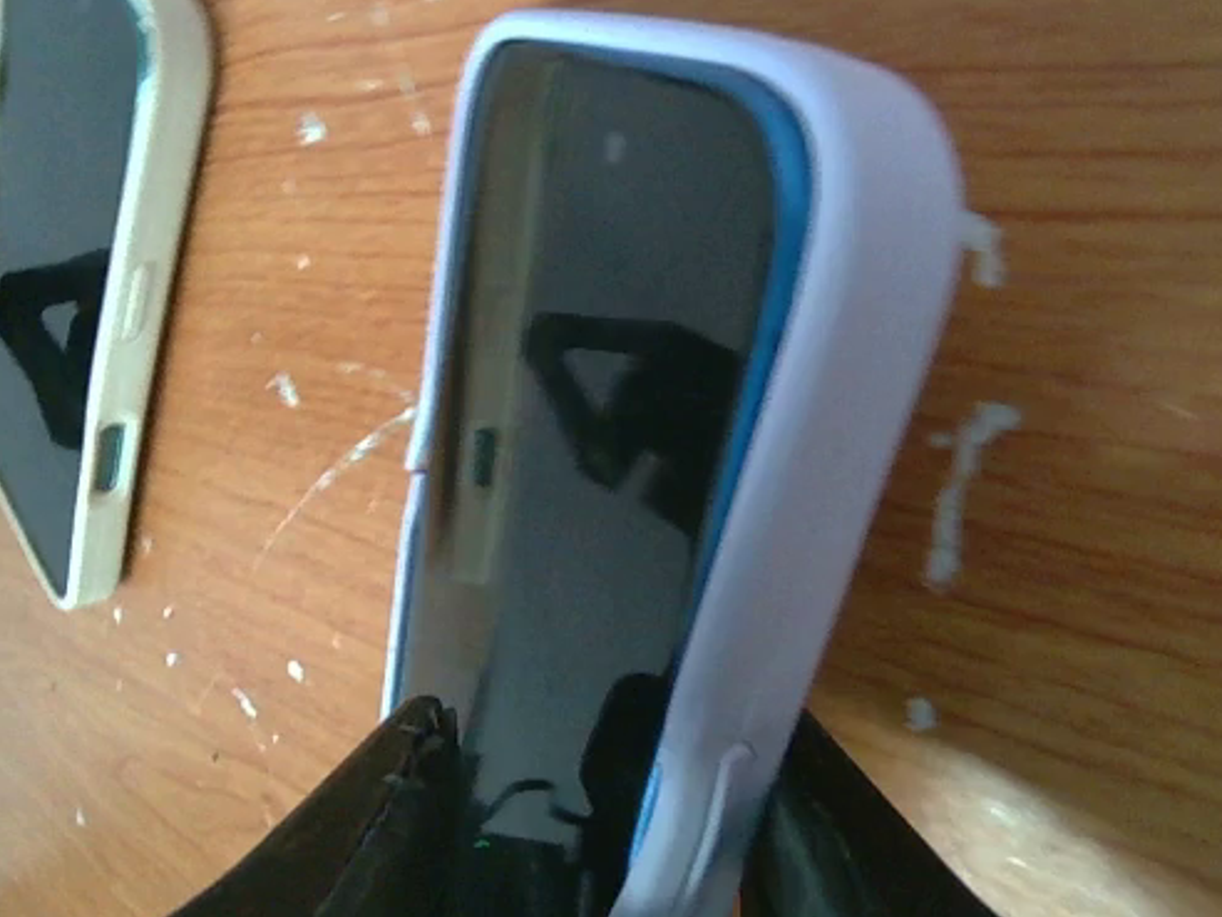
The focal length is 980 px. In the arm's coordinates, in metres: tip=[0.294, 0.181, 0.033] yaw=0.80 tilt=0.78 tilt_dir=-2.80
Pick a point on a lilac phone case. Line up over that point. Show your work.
Lilac phone case: at (855, 361)
Going straight down, the gripper lands at: (624, 727)
Gap right in the picture ≈ 0.024 m
Gap up in the picture ≈ 0.039 m
Picture right, in the arm's axes = (cos(yaw), sin(yaw)) = (cos(0.80), sin(0.80)) = (0.697, 0.717)
Picture up, in the arm's axes = (-sin(yaw), cos(yaw)) = (-0.717, 0.697)
Move = gap right × picture right + gap up × picture up = 0.024 × (0.697, 0.717) + 0.039 × (-0.717, 0.697) = (-0.011, 0.044) m
Goal = tip + move = (0.294, 0.181) + (-0.011, 0.044) = (0.283, 0.225) m
Distance to move = √((-0.011)² + 0.044²) = 0.045 m
Lined up before the move (within 0.02 m)? 0.045 ≥ 0.02, so no
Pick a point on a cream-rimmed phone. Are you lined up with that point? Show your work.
Cream-rimmed phone: at (60, 212)
Going straight down, the gripper lands at: (624, 727)
Gap right in the picture ≈ -0.160 m
Gap up in the picture ≈ 0.056 m
Picture right, in the arm's axes = (cos(yaw), sin(yaw)) = (cos(0.80), sin(0.80)) = (0.697, 0.717)
Picture up, in the arm's axes = (-sin(yaw), cos(yaw)) = (-0.717, 0.697)
Move = gap right × picture right + gap up × picture up = -0.160 × (0.697, 0.717) + 0.056 × (-0.717, 0.697) = (-0.152, -0.076) m
Goal = tip + move = (0.294, 0.181) + (-0.152, -0.076) = (0.142, 0.105) m
Distance to move = √((-0.152)² + (-0.076)²) = 0.170 m
Lined up (within 0.02 m)? 0.170 ≥ 0.02, so no
